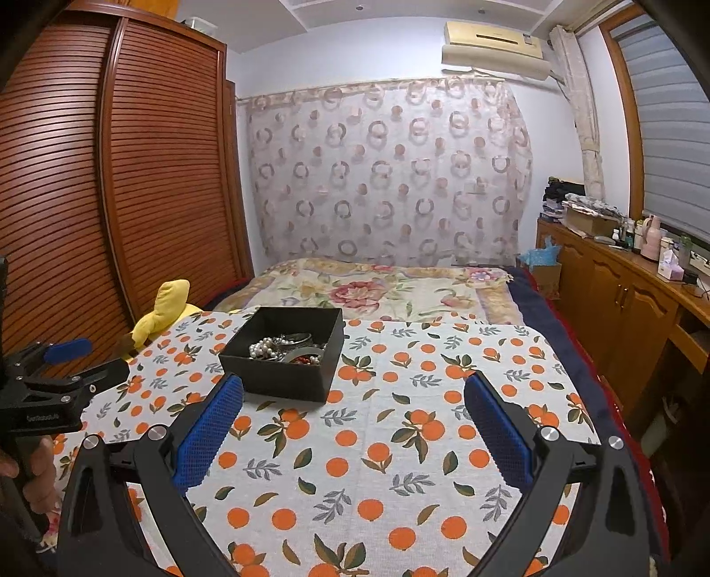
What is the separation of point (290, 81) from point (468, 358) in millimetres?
2445

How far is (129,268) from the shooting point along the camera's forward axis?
2.300ft

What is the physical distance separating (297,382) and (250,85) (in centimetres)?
262.5

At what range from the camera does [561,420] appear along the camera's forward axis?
21.7 centimetres

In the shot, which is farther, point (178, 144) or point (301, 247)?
point (301, 247)

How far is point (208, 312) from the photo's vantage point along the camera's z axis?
52.3cm

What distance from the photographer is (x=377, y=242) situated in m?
2.173

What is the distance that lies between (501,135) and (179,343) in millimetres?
2280

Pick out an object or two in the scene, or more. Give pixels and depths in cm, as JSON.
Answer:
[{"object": "cloth", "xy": [377, 466], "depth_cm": 21.5}, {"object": "jewelry", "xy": [286, 349], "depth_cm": 35.3}]

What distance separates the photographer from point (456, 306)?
1064 millimetres

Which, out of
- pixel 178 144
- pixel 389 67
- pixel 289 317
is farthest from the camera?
pixel 389 67

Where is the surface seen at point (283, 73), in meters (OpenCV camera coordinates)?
(-0.598, -1.932, 1.682)

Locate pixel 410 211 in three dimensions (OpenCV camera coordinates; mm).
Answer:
(442, -685, 2020)

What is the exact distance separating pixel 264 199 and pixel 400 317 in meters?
1.766

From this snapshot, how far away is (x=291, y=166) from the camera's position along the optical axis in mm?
2022

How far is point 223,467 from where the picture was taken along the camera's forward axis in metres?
0.210

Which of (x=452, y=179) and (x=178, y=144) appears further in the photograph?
(x=452, y=179)

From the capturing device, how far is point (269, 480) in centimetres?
20.3
